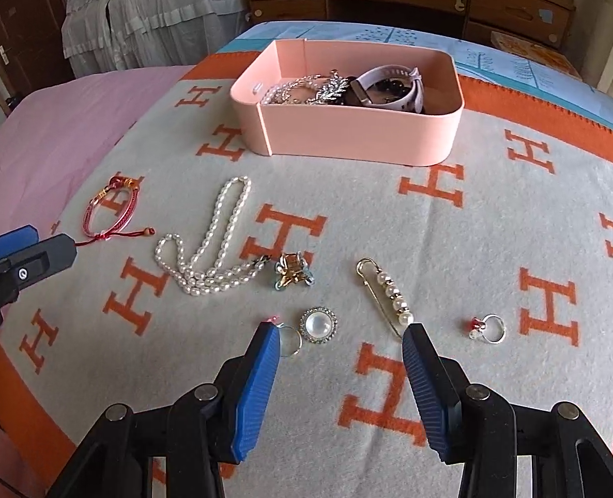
From where the picture was taken, the spot at x=405, y=488 is about 12 cm away.
From where the picture was taken, the spot at x=173, y=233 is about 22 cm away.
From where the picture was taken, the spot at x=365, y=43 is about 26 cm away.
From where the picture was taken, the spot at x=456, y=256 is about 18 cm away.
From where the picture was taken, the spot at x=321, y=302 is about 17 cm away.
From where the picture was taken, the spot at x=261, y=478 is about 13 cm away.
Relative to the camera, the spot at x=229, y=159 sits at a depth of 25 cm.
In the real scene, the spot at x=365, y=43 and the spot at x=321, y=302 are separated by 25 cm, point to point.
